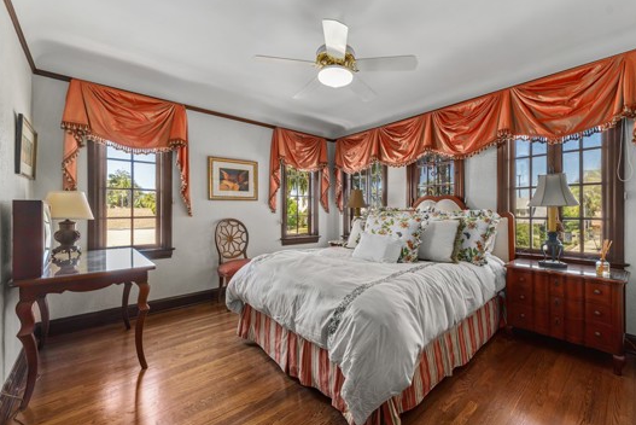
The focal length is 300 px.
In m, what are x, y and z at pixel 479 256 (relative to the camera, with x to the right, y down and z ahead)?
(1.46, 0.39, 2.62)

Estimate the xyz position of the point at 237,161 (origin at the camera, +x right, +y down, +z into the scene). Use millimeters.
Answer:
(-1106, -725, 4332)

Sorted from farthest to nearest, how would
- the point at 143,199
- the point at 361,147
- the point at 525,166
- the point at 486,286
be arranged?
the point at 361,147
the point at 143,199
the point at 525,166
the point at 486,286

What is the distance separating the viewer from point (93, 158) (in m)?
3.37

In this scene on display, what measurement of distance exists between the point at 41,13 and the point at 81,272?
1.88 m

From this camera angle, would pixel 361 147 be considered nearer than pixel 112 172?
No

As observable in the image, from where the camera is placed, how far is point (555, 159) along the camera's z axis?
2782mm

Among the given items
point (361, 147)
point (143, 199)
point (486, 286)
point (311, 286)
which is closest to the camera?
point (311, 286)

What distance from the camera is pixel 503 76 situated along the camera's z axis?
9.70ft

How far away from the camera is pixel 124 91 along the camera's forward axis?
3443 millimetres

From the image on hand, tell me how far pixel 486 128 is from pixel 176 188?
3704 mm

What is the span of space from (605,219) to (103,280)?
13.1ft

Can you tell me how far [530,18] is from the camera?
2.06 metres

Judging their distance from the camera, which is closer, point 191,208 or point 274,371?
point 274,371

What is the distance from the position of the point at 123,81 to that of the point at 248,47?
1.61 m

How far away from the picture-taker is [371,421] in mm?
1578

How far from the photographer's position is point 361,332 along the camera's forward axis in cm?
158

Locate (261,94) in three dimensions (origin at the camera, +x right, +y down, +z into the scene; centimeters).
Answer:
(-67, -144, 373)

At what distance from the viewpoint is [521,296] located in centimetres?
256

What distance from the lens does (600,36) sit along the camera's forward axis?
2.20 metres

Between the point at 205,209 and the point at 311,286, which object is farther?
the point at 205,209

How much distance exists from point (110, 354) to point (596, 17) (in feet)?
15.1

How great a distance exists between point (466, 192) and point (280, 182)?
2.69 m
